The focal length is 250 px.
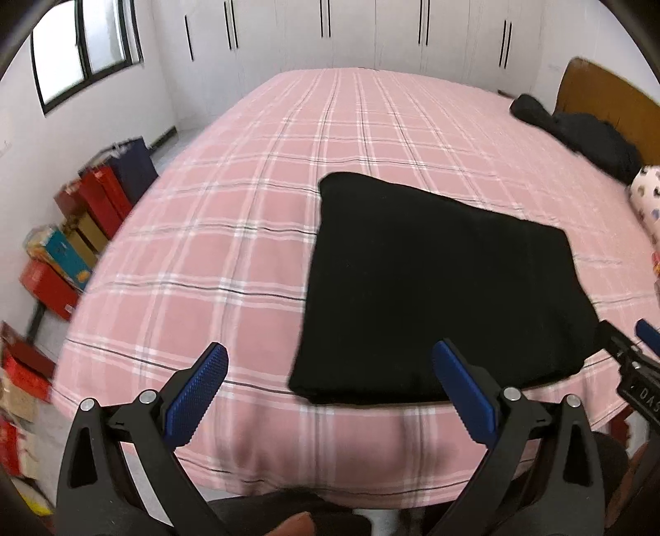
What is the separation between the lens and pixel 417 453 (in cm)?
14.0

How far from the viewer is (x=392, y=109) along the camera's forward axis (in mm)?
550

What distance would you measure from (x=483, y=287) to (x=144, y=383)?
32.8 cm

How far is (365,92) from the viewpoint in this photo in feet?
2.157

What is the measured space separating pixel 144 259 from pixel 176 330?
125 millimetres

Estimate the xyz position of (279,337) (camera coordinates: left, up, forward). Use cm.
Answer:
(4.0, -5.8, 20.1)

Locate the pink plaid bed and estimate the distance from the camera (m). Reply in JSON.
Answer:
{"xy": [231, 231], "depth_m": 0.280}

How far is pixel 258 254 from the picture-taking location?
0.257m

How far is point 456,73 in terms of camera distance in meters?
1.488

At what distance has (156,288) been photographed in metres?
0.230

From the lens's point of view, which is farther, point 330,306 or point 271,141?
point 271,141

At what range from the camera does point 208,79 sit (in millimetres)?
1660

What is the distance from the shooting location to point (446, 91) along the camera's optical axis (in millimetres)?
782

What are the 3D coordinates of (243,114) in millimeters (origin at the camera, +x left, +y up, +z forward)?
(227, 408, 562)

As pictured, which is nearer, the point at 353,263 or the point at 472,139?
the point at 353,263

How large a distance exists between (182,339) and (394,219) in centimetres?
24.4

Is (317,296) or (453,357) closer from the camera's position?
(453,357)

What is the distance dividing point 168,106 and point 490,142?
2741mm
